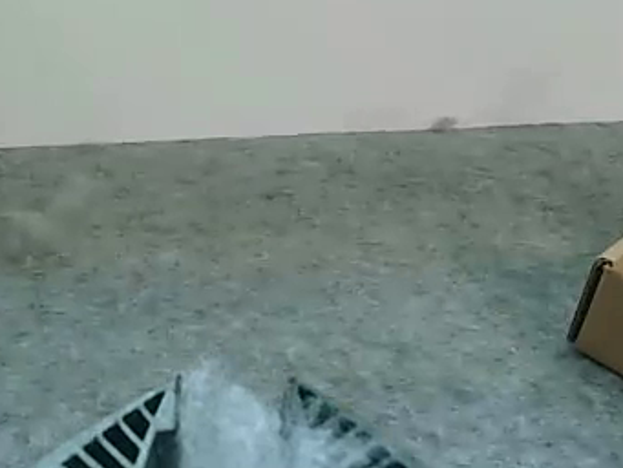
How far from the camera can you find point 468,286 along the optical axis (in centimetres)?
38.8

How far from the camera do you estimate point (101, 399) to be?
0.971 feet

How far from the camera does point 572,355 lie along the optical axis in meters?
0.351

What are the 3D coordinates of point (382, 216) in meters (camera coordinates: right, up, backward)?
(0.036, 0.009, -0.437)

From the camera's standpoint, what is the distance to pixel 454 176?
48.3cm

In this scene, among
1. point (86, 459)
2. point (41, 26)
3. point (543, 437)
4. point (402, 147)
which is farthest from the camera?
point (402, 147)

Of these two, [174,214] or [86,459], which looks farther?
[174,214]

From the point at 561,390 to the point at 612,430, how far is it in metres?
0.024

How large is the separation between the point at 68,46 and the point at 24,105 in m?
0.039

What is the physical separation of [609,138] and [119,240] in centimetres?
32.1

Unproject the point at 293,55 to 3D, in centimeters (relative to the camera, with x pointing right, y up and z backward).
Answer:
(-1.0, 9.5, -44.7)

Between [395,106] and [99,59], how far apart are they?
0.171 meters

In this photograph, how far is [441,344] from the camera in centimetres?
34.8

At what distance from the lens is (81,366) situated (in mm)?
311

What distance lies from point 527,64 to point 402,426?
0.868 ft

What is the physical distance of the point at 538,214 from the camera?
453mm

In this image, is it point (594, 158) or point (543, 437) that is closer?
point (543, 437)

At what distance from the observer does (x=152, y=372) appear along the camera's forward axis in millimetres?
312

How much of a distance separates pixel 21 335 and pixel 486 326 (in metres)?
0.196

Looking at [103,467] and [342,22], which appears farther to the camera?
[342,22]

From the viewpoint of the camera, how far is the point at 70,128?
0.434m

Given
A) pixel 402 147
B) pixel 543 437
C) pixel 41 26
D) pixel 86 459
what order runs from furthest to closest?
pixel 402 147, pixel 41 26, pixel 543 437, pixel 86 459

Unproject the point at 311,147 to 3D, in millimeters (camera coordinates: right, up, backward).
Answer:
(0, 51, -495)
